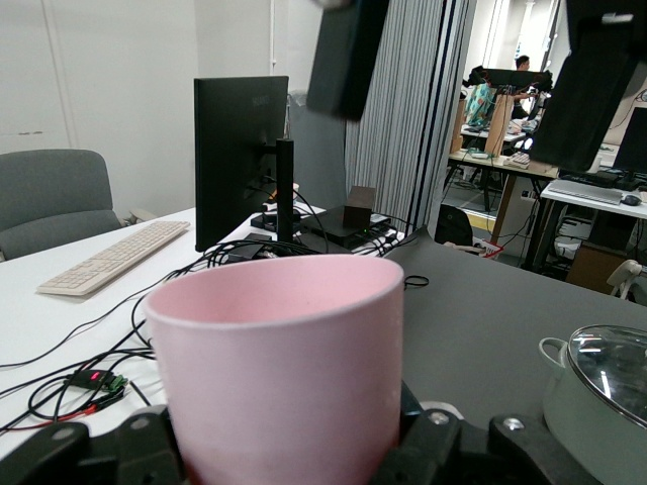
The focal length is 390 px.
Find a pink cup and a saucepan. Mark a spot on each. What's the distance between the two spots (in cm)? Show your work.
Pink cup: at (279, 351), depth ~ 8.0 cm
Saucepan: at (596, 393), depth ~ 49.7 cm
Difference across the image ~ 39.3 cm
Depth difference = 49.7 - 8.0 = 41.7 cm
Straight-line distance = sqrt(difference across the image**2 + depth difference**2) = sqrt(39.3**2 + 41.7**2) = 57.3 cm
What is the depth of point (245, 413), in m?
0.085
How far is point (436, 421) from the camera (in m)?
0.110
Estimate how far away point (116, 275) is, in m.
0.946
